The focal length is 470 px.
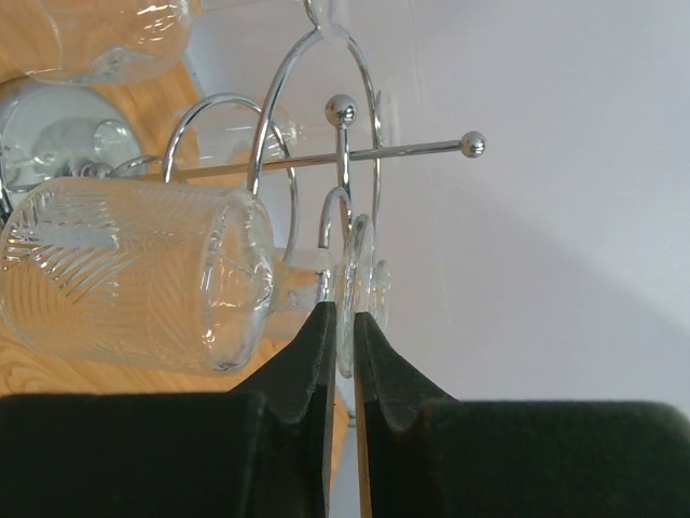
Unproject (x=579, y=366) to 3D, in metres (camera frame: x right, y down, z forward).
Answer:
(0.389, 0.178, 0.765)

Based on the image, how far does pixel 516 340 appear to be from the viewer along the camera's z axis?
2.462ft

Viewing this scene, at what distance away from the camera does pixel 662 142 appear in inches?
18.73

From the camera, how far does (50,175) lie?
1.074 ft

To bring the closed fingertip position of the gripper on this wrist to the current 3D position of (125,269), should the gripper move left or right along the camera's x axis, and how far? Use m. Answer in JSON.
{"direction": "left", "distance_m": 0.067}

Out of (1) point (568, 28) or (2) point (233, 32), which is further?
(2) point (233, 32)

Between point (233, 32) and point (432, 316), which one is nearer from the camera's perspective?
point (233, 32)

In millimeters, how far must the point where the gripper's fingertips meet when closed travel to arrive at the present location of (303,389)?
66

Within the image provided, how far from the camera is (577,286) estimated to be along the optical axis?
0.641m

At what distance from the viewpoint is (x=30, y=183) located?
1.024 feet

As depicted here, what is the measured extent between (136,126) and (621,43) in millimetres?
448

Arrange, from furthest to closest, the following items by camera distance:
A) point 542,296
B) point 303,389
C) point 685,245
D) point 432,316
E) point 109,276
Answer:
point 432,316, point 542,296, point 685,245, point 109,276, point 303,389

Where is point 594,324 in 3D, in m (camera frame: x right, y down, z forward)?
(0.372, 0.097, 0.688)

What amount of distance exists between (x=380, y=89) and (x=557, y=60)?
17.5 cm

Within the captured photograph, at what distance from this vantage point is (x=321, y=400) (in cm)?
8.0

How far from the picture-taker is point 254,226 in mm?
161

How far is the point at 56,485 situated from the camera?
30 mm

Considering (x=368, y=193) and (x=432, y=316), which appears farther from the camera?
(x=432, y=316)

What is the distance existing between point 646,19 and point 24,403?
0.516 metres

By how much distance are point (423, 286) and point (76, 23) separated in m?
0.554

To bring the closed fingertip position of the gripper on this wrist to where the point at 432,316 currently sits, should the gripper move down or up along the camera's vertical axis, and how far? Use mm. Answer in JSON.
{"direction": "down", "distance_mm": 73}

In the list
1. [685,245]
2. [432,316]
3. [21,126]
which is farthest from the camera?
[432,316]

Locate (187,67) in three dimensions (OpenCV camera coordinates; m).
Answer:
(-0.171, -0.206, 0.502)

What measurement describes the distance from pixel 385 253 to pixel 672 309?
403mm

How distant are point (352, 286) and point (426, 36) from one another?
383mm

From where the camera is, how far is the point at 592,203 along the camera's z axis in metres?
0.543

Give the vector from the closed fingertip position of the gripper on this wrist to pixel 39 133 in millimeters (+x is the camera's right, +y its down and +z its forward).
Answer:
(-211, -107, 171)
